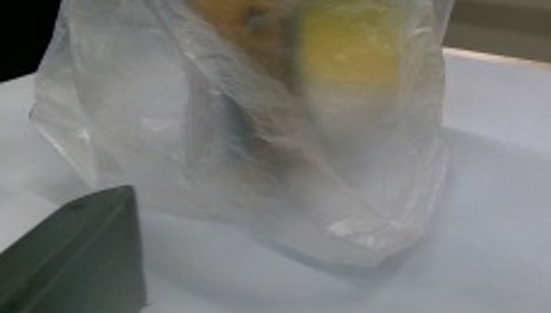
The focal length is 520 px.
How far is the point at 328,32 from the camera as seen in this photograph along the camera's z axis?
22.8cm

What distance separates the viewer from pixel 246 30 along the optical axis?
22.5 centimetres

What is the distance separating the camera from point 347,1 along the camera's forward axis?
222 mm

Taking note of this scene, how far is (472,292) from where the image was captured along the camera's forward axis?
23.4 cm

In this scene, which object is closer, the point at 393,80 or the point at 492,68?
the point at 393,80

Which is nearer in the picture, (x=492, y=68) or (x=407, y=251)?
(x=407, y=251)

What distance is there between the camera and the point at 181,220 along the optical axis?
322 millimetres

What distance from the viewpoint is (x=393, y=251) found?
263mm

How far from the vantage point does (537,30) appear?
4.963 ft

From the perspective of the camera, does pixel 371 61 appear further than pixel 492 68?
No

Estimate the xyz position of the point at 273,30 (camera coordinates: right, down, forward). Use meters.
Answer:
(0.000, -0.054, 0.226)

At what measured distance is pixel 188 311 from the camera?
252mm

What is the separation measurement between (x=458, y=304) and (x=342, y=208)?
70 mm

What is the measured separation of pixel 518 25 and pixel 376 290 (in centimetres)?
155.0

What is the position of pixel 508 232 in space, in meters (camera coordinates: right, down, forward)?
(0.125, 0.040, 0.267)

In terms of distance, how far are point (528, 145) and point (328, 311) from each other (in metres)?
0.195

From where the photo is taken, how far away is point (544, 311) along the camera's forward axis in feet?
0.712

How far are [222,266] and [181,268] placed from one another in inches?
0.86

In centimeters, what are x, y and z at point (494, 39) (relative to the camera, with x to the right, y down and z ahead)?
(69.8, -37.2, 161.4)

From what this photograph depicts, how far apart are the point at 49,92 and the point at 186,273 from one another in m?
0.158

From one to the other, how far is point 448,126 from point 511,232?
0.130 m
